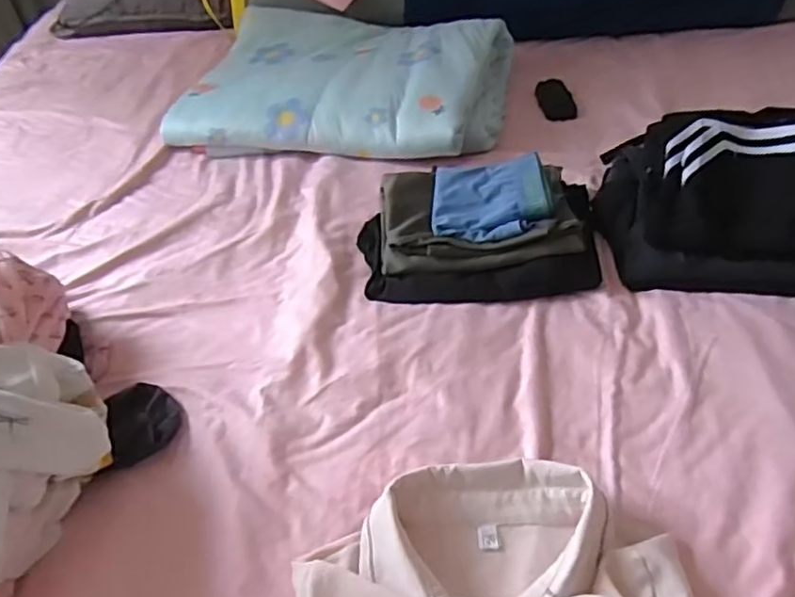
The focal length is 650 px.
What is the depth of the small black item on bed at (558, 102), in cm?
110.4
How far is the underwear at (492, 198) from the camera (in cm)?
80.4
